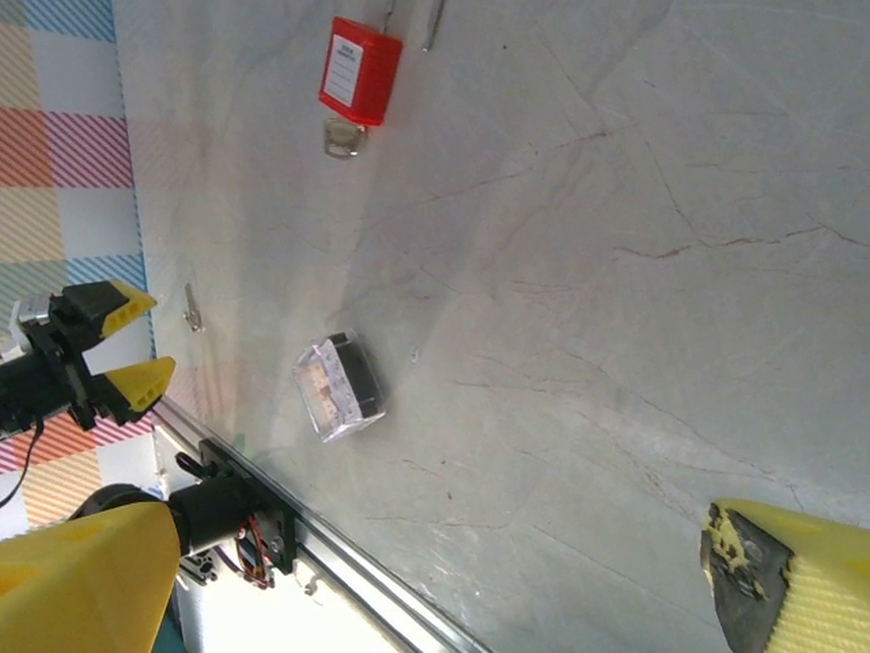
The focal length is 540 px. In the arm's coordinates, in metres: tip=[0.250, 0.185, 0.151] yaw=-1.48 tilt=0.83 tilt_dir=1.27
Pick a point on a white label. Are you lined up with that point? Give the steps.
White label: at (345, 57)
Where the gripper would land, going straight down: (718, 373)
Gap right in the picture ≈ -0.185 m
Gap up in the picture ≈ 0.144 m
Picture right, in the arm's axes = (cos(yaw), sin(yaw)) = (cos(-1.48), sin(-1.48)) = (0.091, -0.996)
Picture up, in the arm's axes = (-sin(yaw), cos(yaw)) = (0.996, 0.091)
Move = gap right × picture right + gap up × picture up = -0.185 × (0.091, -0.996) + 0.144 × (0.996, 0.091) = (0.127, 0.197) m
New position = tip + move = (0.250, 0.185) + (0.127, 0.197) = (0.377, 0.382) m
Length of the move = √(0.127² + 0.197²) = 0.234 m
Lined up (within 0.02 m)? 0.234 ≥ 0.02, so no
